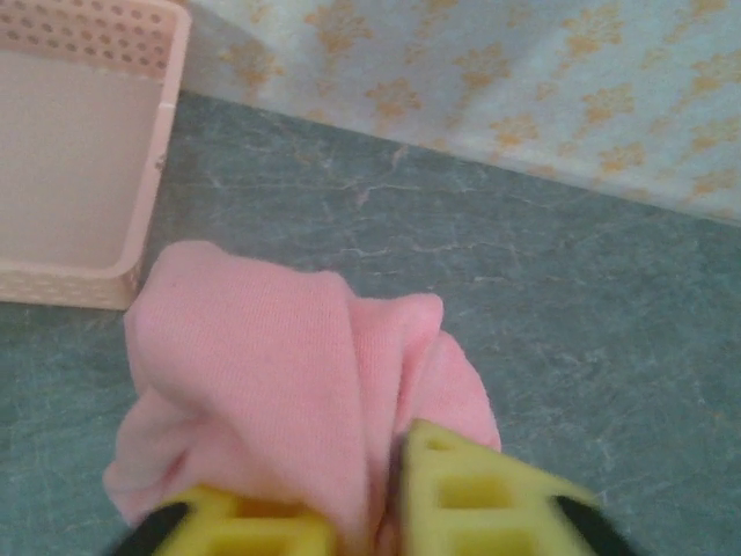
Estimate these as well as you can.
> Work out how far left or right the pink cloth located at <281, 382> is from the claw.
Left: 1.5 cm
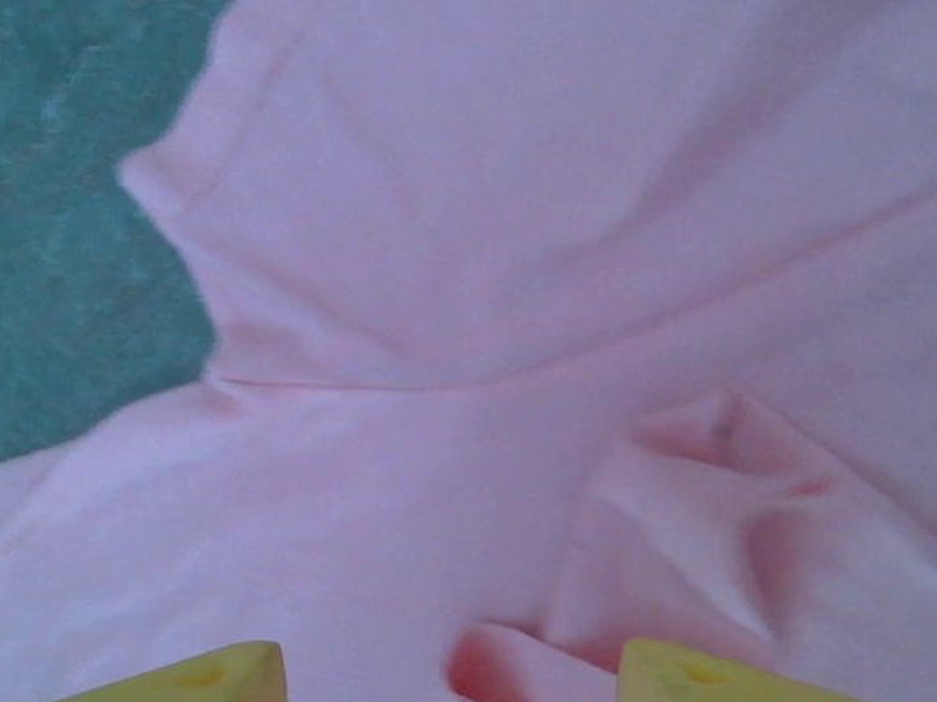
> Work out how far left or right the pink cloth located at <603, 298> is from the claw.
Right: 3.5 cm
